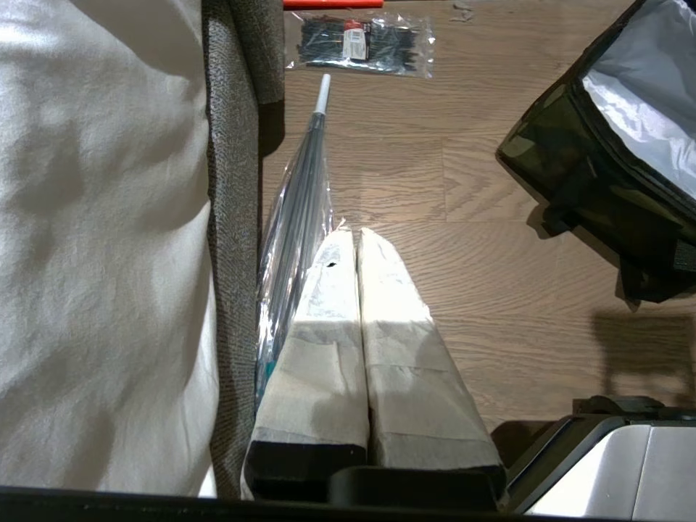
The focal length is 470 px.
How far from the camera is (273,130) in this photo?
24.61 inches

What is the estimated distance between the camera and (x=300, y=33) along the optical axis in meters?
0.671

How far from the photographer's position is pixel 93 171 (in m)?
0.178

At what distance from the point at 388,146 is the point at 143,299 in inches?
19.26

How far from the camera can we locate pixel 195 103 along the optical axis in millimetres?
294

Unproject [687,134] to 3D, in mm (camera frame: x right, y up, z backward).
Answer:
(437, 163, -641)

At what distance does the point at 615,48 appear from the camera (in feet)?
1.985

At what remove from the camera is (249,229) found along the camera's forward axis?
0.437 metres

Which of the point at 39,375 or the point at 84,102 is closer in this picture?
the point at 39,375

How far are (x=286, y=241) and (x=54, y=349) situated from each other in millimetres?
409

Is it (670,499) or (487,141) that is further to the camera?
(487,141)

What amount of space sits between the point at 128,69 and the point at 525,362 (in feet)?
1.819

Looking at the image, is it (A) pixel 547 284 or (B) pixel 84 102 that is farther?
(A) pixel 547 284

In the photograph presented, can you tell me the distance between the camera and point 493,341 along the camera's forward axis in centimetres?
60.7

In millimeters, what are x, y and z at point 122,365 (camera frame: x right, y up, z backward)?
(-98, -45, -195)

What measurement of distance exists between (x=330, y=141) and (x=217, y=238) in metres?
0.351

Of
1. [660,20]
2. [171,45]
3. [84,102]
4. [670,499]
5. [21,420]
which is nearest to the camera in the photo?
[21,420]

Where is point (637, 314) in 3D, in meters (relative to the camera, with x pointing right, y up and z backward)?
(0.368, -0.068, -0.626)

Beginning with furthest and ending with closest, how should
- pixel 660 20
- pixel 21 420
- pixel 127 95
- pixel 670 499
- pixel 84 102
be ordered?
pixel 660 20, pixel 670 499, pixel 127 95, pixel 84 102, pixel 21 420

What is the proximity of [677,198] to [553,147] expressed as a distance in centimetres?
14.4

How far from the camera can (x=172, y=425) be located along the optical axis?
243mm

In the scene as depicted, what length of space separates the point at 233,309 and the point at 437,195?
35.7 cm

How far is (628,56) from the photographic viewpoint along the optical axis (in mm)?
614
